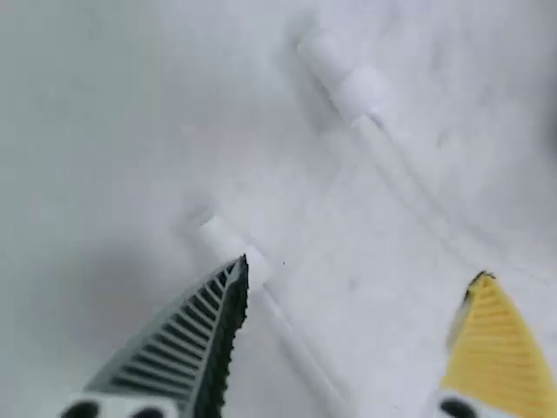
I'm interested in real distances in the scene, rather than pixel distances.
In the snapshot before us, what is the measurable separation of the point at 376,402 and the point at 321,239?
87 mm

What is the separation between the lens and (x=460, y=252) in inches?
7.20

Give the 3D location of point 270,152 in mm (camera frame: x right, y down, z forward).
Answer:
(0, -24, 181)

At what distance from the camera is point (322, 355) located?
19.3 centimetres

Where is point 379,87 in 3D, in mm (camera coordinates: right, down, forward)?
(49, -53, 177)

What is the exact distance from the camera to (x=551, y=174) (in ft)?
0.578

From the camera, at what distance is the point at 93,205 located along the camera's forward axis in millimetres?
184

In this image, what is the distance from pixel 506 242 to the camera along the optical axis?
183 millimetres

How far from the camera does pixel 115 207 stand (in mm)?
184

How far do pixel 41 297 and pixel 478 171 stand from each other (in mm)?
216

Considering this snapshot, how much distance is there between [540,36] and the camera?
168mm

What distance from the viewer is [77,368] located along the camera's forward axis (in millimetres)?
205

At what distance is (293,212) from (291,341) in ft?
0.208

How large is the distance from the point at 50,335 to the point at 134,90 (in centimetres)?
13.0

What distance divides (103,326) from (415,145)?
0.173 meters

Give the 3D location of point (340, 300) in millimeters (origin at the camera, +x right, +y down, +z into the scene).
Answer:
(34, 45, 187)

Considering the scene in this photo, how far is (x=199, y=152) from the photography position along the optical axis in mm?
180

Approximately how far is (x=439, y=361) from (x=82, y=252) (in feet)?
0.586
